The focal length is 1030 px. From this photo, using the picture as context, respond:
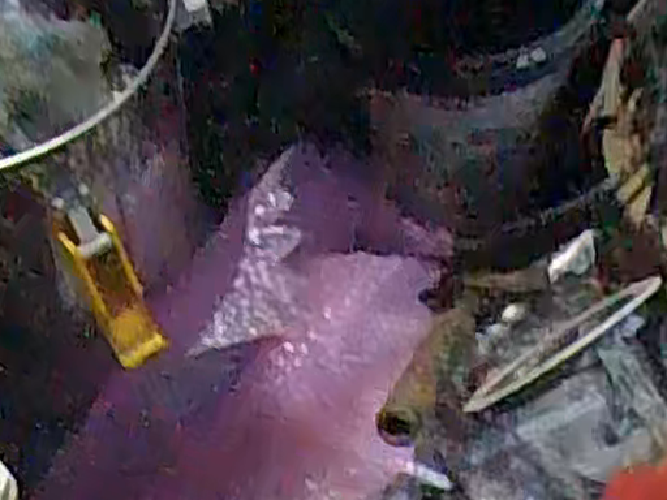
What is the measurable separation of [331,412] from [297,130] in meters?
0.226

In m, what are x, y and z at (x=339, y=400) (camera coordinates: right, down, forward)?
(0.005, 0.120, 0.822)

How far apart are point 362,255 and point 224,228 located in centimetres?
18.0

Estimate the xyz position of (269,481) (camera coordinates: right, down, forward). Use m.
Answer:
(-0.049, 0.180, 0.790)

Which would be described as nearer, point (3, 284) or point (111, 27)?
point (3, 284)

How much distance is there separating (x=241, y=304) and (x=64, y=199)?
6.43 inches

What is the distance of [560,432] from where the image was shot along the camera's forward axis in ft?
2.885

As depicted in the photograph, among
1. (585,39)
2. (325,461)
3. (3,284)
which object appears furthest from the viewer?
(585,39)

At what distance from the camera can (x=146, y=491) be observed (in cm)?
76.0

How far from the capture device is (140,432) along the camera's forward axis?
75.5 centimetres

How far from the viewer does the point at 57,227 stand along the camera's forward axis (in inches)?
22.65

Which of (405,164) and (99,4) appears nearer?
(99,4)

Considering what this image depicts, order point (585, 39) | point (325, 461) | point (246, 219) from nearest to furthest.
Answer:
1. point (246, 219)
2. point (325, 461)
3. point (585, 39)

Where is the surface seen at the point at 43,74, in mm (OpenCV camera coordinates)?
(-186, -113, 659)

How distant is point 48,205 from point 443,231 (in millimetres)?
422

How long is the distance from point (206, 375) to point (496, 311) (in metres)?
0.311

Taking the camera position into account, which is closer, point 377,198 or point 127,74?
point 127,74

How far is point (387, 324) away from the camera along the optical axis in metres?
0.856

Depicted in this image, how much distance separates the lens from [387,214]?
0.883 m

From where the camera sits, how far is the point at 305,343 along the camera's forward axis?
2.630ft

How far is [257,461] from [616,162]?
355 millimetres

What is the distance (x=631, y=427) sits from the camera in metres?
0.897

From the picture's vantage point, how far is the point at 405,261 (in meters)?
0.898
